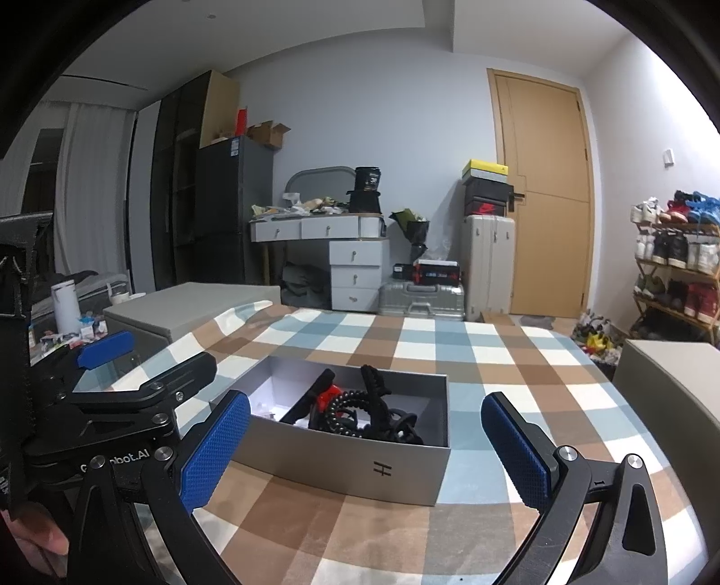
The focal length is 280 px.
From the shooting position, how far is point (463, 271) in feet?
5.711

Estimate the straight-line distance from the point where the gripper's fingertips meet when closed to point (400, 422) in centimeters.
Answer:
9.6

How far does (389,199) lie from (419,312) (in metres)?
1.029

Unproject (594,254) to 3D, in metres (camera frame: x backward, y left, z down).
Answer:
(-1.726, -1.923, -0.497)

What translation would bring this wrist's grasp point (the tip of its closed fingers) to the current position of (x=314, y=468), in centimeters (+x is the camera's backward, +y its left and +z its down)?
(-4.7, 4.0, 7.6)

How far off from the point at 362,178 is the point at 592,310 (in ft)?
7.127

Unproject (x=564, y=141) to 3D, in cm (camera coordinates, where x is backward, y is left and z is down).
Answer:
(-153.5, -164.0, -142.5)

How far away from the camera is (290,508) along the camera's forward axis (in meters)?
0.161

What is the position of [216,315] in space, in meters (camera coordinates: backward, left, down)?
(-0.491, 0.299, 0.005)

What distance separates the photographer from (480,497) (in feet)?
0.547

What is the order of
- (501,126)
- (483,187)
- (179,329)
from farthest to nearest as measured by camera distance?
(501,126) > (483,187) > (179,329)

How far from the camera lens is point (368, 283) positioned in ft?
5.811

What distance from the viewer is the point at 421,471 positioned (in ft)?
0.512

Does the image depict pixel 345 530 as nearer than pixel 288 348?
Yes

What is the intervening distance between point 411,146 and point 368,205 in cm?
70.2

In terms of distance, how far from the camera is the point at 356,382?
0.256m

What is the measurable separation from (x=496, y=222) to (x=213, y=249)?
2.029m

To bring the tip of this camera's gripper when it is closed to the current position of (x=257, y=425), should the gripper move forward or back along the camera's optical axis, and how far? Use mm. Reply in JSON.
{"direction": "forward", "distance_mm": 47}

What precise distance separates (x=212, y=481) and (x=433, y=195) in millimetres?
2172

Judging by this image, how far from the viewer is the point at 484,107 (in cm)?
162.3

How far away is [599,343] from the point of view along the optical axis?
115.8cm

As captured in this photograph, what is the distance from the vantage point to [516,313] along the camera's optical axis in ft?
6.761

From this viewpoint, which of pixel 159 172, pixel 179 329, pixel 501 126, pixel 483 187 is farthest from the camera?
pixel 159 172

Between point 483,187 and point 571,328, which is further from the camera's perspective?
point 571,328

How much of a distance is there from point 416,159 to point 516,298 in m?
1.357

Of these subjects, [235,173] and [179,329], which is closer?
[179,329]

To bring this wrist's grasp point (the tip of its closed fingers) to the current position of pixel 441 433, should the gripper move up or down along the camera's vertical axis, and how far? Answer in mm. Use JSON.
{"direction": "down", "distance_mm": 58}
